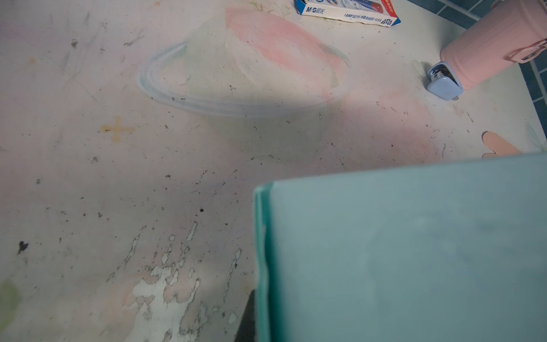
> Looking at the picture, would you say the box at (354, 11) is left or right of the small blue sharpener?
left
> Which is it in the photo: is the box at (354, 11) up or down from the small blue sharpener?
up
